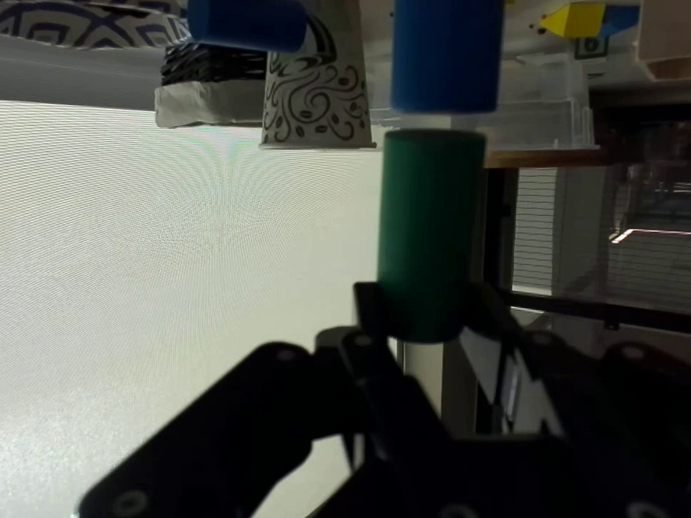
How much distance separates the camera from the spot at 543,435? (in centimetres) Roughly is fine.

I'd say 10 centimetres.

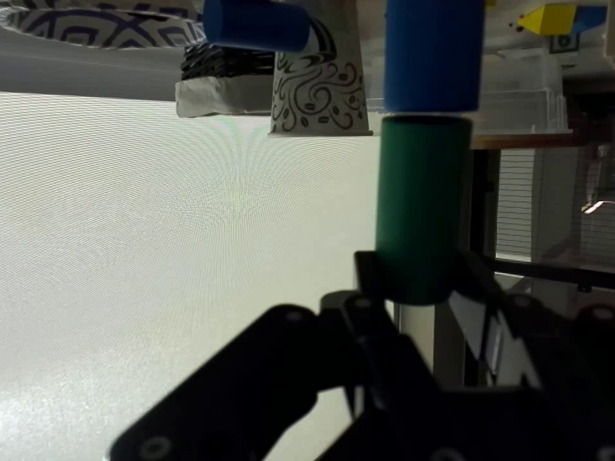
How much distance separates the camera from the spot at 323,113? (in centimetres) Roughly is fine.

I'd say 35 centimetres.

